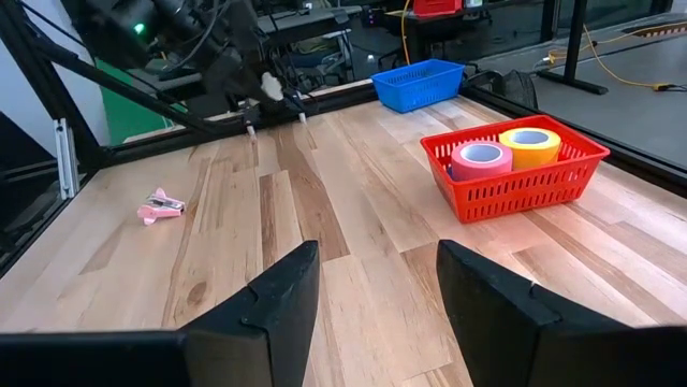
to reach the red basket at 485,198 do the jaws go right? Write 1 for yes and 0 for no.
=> 1
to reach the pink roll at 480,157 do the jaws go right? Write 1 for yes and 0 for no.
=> 1
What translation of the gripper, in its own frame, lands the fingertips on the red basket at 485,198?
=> 12.3 cm to the right; 6.7 cm down; 22.0 cm forward
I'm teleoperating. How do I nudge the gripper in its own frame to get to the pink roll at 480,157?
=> 12.7 cm to the right; 3.6 cm down; 25.9 cm forward
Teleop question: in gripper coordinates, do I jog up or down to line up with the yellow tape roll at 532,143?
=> down
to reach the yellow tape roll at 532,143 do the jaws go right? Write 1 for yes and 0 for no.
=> 1
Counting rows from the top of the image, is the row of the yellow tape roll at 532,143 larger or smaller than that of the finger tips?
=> smaller
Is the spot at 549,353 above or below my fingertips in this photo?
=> below
